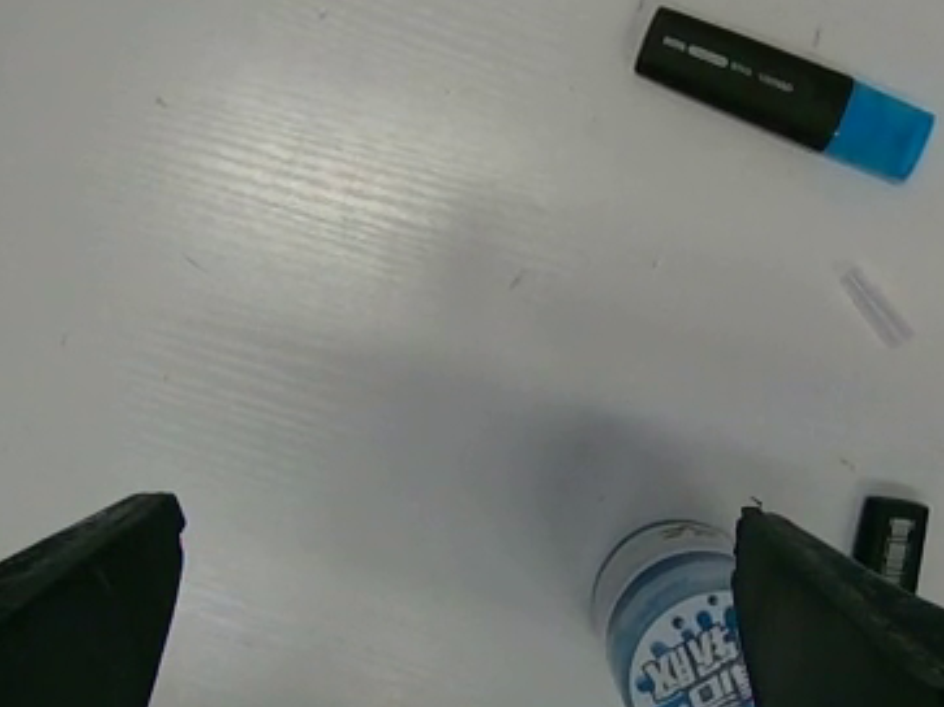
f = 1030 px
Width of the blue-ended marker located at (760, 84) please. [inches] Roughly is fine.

Just about 1 in.

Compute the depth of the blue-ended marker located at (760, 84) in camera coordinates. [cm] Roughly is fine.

Close to 35 cm.

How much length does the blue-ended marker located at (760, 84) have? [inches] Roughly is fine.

I make the blue-ended marker located at (760, 84) about 4 in.

